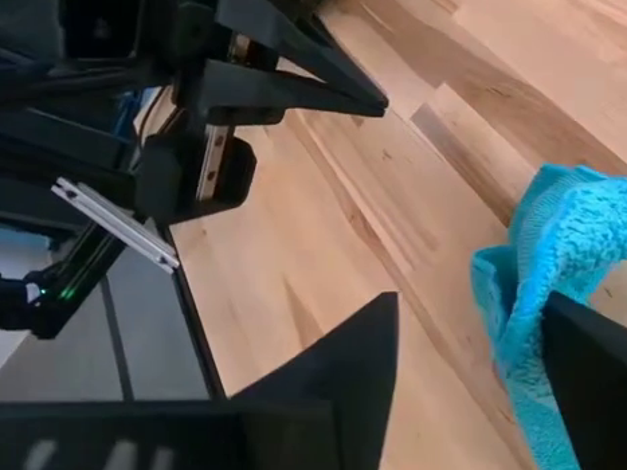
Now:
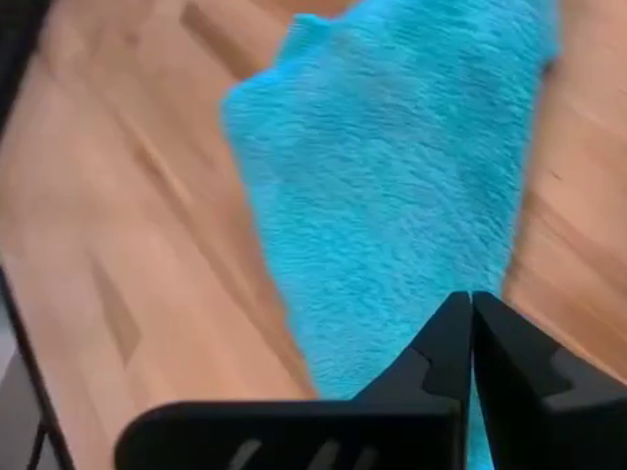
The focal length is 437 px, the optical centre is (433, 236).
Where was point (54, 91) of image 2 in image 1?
[262, 135]
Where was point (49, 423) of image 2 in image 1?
hidden
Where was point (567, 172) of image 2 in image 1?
out of view
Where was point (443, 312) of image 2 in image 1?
on the gripper
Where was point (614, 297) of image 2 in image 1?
out of view
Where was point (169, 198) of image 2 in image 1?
[383, 259]
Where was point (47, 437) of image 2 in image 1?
hidden
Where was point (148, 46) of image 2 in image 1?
[374, 128]
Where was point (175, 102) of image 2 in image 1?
[398, 183]
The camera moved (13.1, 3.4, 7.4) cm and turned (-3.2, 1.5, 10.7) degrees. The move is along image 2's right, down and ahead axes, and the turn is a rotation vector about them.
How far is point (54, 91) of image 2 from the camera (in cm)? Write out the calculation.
In image 1: (262, 135)
Lens distortion: small
Corrected for the turn = (262, 135) rotated by (3.2, -1.5, -10.7) degrees = (228, 143)
Parallax in x = 228 − 54 = 174 px
Pixels from centre = 228 − 433 = -205 px
Depth = (focal length × move right − pixels from centre × move ahead) / parallax = (437 × 13.1 − (-205) × 7.4) / 174 = (5724.7 − (-1517)) / 174 = 7241.7 / 174 = 41.6 cm
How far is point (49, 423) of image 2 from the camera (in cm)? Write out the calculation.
In image 1: hidden, so can't triangulate
Depth ≈ 35.4 cm
